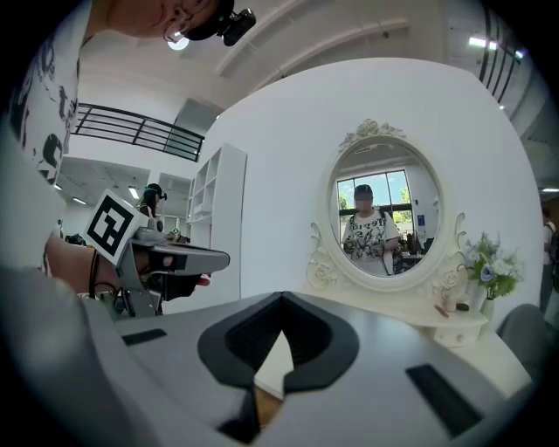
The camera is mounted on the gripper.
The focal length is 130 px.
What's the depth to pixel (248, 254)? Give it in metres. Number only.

0.976

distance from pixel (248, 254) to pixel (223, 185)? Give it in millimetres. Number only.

581

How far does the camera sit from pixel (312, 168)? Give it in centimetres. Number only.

64.5

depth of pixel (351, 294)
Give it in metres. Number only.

0.454

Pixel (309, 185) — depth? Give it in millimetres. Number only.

648

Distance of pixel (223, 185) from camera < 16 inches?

nope

